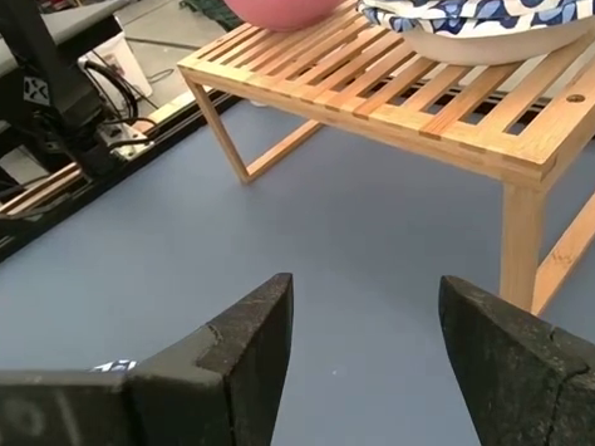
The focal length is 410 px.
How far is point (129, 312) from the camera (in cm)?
44.1
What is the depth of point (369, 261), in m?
0.405
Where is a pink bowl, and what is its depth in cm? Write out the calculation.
Pixel: (298, 16)
Opposite edges: (234, 12), (332, 12)
Apparent span = 332 - 234 = 98 px
True span ≈ 9.9 cm
Distance = focal length × true span / apparent span = 410 × 9.9 / 98 = 41.4 cm
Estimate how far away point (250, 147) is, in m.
0.629
